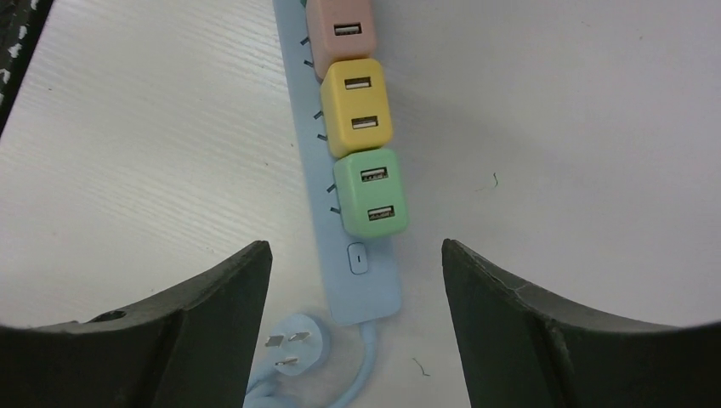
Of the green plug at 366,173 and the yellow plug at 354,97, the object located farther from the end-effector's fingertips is the yellow plug.
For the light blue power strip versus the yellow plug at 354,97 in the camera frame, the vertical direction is down.
